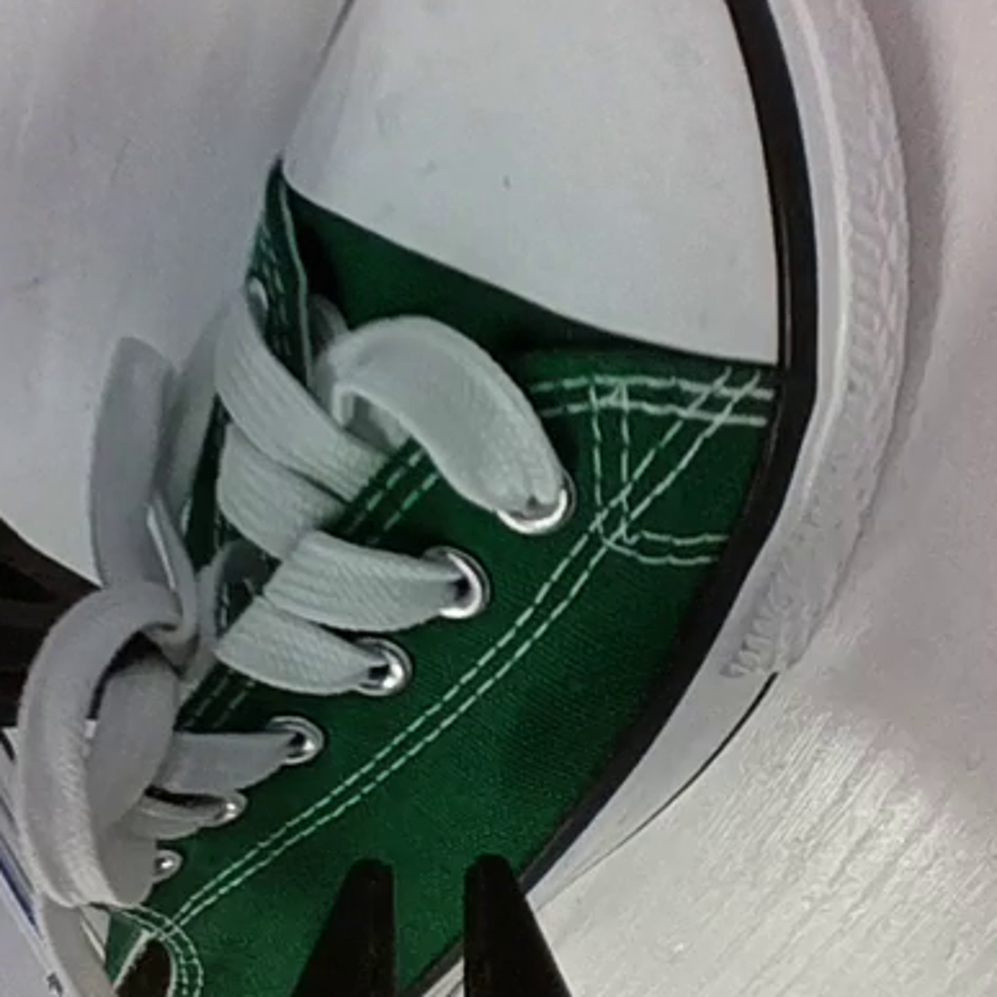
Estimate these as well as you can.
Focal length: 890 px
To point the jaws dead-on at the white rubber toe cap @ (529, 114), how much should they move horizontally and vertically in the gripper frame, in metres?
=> right: 0.008 m / up: 0.079 m
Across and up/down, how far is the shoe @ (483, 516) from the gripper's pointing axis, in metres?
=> right: 0.004 m / up: 0.036 m
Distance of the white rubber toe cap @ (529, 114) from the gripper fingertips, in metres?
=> 0.084 m
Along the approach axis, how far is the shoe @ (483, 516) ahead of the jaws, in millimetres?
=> 23 mm
